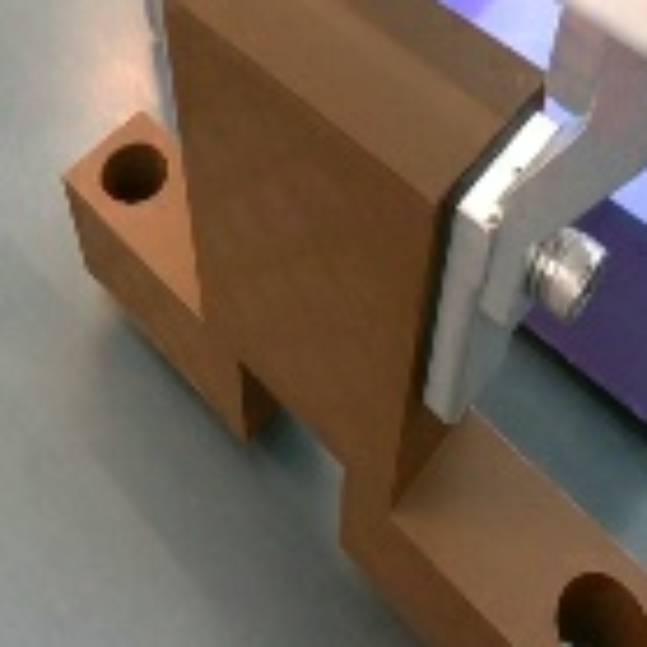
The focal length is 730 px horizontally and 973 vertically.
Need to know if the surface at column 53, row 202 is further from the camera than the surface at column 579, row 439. yes
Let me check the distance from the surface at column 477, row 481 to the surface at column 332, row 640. 5.5cm
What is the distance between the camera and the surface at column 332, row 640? 18.8cm
